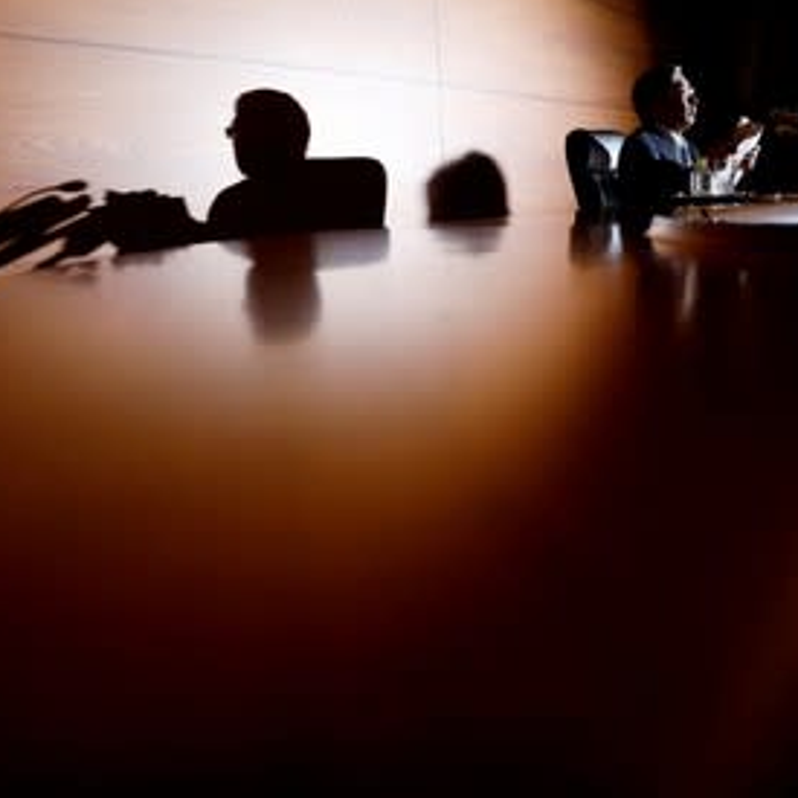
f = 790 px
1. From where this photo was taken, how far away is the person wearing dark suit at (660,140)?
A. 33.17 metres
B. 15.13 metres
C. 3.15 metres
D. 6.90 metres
C. 3.15 metres
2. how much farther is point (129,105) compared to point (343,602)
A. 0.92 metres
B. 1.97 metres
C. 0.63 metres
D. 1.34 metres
B. 1.97 metres
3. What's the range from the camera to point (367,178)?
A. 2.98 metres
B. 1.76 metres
A. 2.98 metres
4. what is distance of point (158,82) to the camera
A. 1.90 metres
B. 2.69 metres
B. 2.69 metres
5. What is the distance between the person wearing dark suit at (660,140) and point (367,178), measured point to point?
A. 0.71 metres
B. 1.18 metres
B. 1.18 metres
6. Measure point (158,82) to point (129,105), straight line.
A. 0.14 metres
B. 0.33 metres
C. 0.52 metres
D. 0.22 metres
A. 0.14 metres
